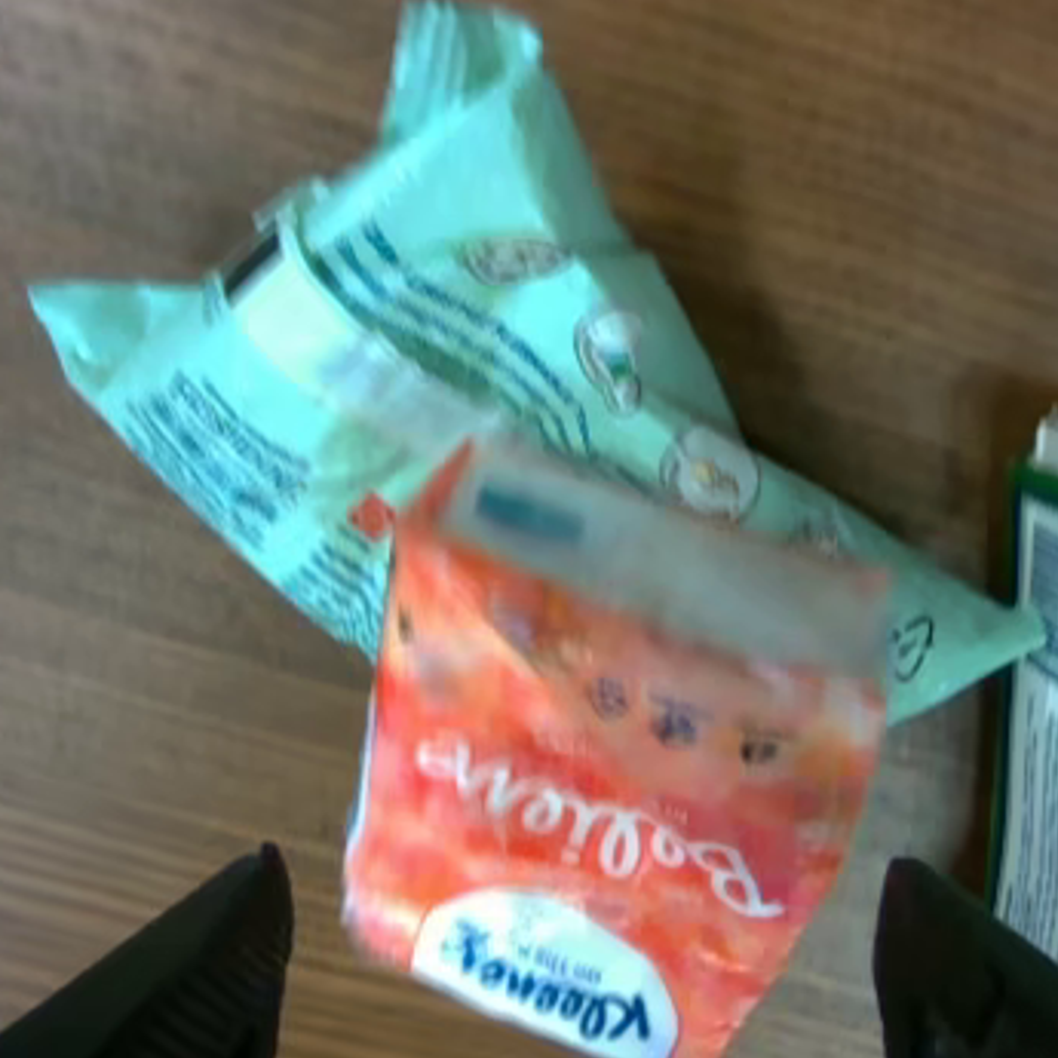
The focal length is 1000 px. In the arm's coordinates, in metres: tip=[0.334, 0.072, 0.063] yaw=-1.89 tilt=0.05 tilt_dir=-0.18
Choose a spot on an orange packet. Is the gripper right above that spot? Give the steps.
Orange packet: at (630, 713)
Where the gripper would land: (582, 817)
Offset right in the image ~ 0.005 m
Offset up in the image ~ 0.013 m
Image right, in the arm's axes = (cos(yaw), sin(yaw)) = (cos(-1.89), sin(-1.89)) = (-0.314, -0.949)
Image up, in the arm's axes = (-sin(yaw), cos(yaw)) = (0.949, -0.314)
Move = offset right * image right + offset up * image up = 0.005 * (-0.314, -0.949) + 0.013 * (0.949, -0.314) = (0.011, -0.009) m
Goal = tip + move = (0.334, 0.072) + (0.011, -0.009) = (0.345, 0.063) m
Distance to move = sqrt(0.011**2 + (-0.009)**2) = 0.014 m
Lined up (within 0.02 m)? 0.014 < 0.02, so yes
